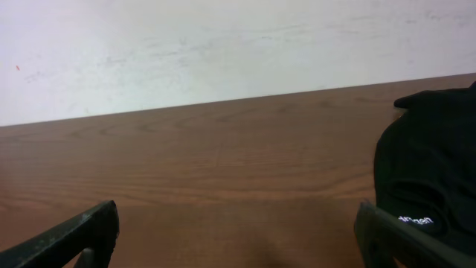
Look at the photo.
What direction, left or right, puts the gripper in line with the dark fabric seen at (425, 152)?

right

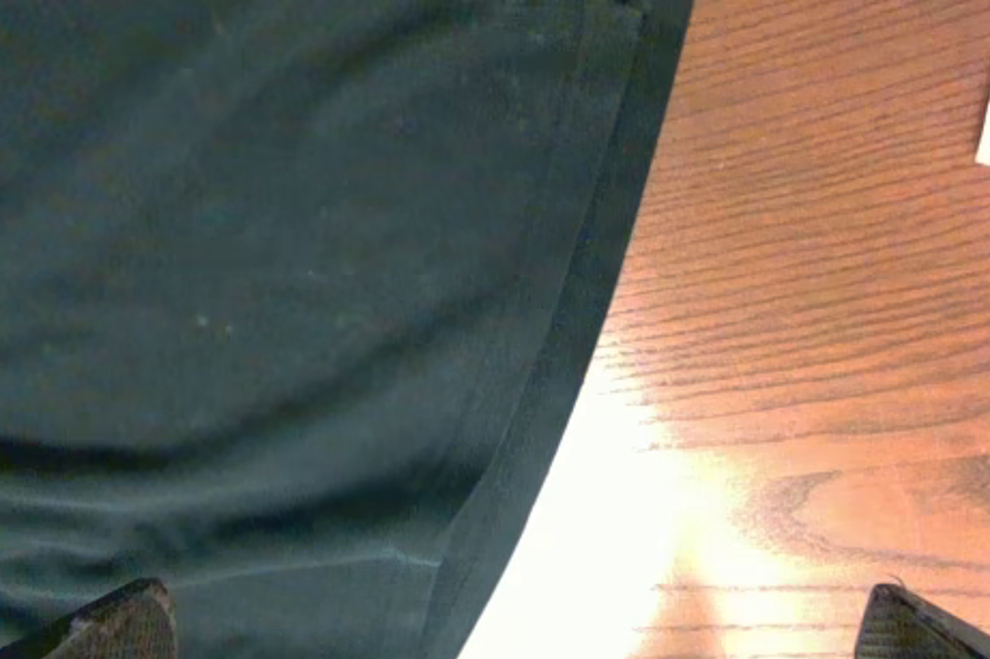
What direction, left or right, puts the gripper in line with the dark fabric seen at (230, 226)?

left

